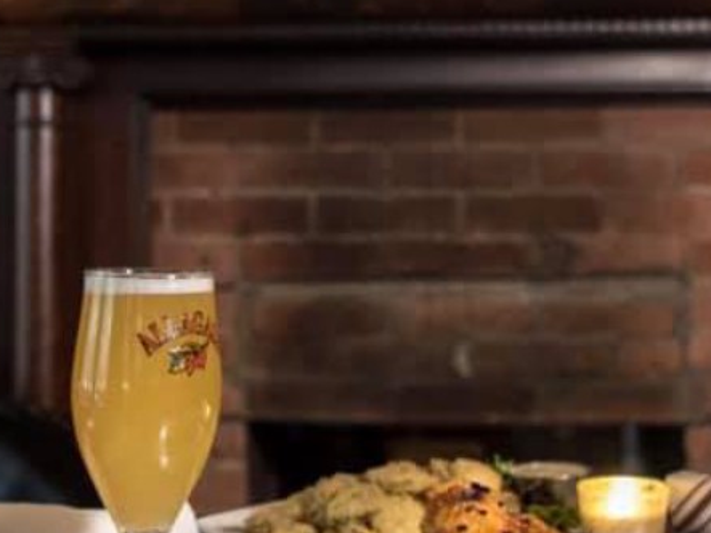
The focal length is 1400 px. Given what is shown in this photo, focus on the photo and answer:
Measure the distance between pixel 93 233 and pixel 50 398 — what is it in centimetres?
29

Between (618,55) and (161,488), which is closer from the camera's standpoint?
(161,488)

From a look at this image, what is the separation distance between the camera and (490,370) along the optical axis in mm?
2468

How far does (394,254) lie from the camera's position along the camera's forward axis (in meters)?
2.47

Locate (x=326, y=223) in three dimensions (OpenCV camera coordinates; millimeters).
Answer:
(-52, -75, 2464)

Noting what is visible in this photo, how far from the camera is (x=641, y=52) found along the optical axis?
239 cm

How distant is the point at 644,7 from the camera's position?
2233 millimetres

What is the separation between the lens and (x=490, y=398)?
2.46 meters

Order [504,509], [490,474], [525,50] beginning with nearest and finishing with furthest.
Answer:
[504,509]
[490,474]
[525,50]

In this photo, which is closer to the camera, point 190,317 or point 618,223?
point 190,317

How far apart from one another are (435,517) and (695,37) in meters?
1.69

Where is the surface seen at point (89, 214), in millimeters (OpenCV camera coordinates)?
(-453, -88, 2347)

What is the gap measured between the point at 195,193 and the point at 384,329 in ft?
1.34

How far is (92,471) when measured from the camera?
2.64 feet

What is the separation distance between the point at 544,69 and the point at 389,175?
12.6 inches

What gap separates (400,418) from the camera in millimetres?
2465

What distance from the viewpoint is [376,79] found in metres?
2.35

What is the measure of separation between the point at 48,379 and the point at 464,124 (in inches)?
33.0

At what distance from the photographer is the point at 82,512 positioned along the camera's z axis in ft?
3.09

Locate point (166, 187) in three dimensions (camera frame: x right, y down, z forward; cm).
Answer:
(-33, -14, 243)

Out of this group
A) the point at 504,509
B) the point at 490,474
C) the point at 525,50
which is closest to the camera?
the point at 504,509

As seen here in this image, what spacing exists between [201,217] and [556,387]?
684 mm

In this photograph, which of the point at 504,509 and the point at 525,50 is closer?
the point at 504,509
